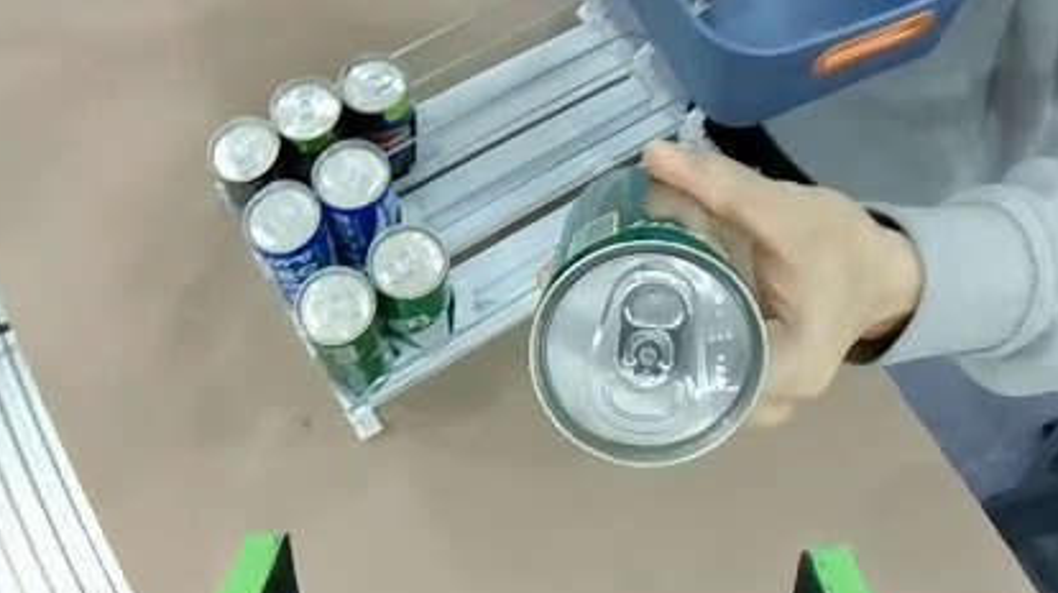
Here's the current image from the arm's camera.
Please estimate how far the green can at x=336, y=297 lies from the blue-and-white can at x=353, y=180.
83 millimetres
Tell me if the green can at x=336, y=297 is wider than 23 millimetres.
Yes
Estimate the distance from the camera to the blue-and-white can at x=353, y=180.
599 millimetres
